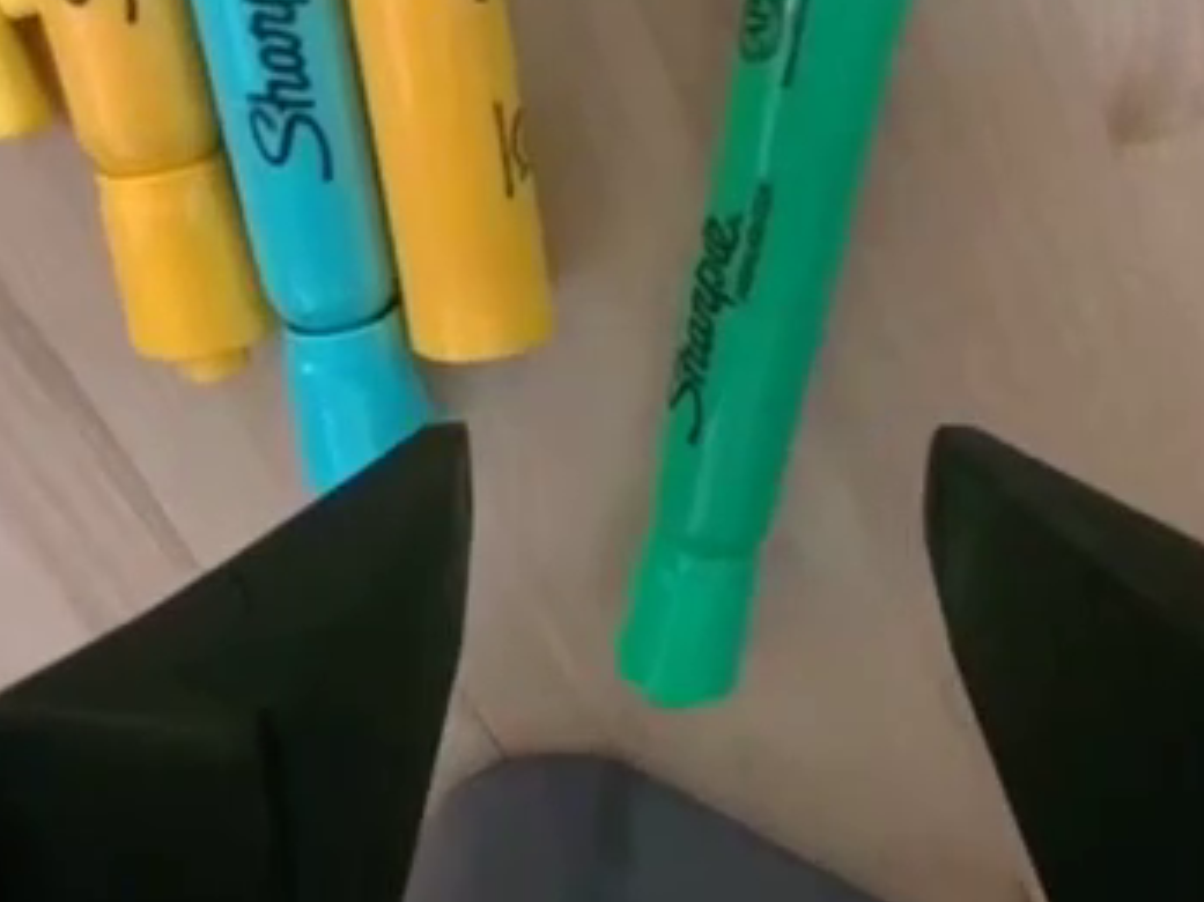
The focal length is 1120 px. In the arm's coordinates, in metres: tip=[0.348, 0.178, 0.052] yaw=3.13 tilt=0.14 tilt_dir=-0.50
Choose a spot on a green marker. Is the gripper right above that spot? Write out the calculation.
Green marker: at (765, 241)
Where the gripper would land: (719, 385)
Error right in the picture ≈ 0.004 m
Error up in the picture ≈ 0.019 m
Picture right, in the arm's axes = (cos(yaw), sin(yaw)) = (cos(3.13), sin(3.13)) = (-1.000, 0.012)
Picture up, in the arm's axes = (-sin(yaw), cos(yaw)) = (-0.012, -1.000)
Move = error right * picture right + error up * picture up = 0.004 * (-1.000, 0.012) + 0.019 * (-0.012, -1.000) = (-0.004, -0.019) m
Target = tip + move = (0.348, 0.178) + (-0.004, -0.019) = (0.344, 0.159) m
Distance to move = sqrt((-0.004)^2 + (-0.019)^2) = 0.019 m
Lined up (within 0.02 m)? 0.019 < 0.02, so yes
